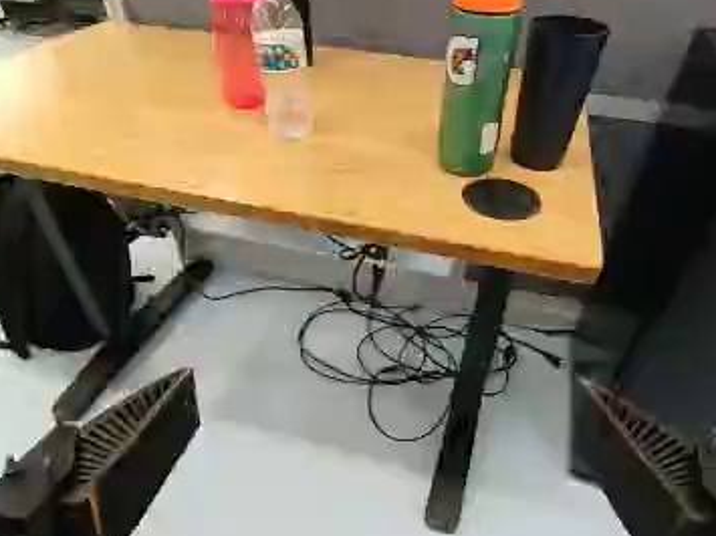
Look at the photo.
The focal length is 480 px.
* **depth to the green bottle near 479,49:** 49.9 cm
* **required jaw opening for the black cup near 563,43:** 7.7 cm
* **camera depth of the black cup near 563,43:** 49.8 cm
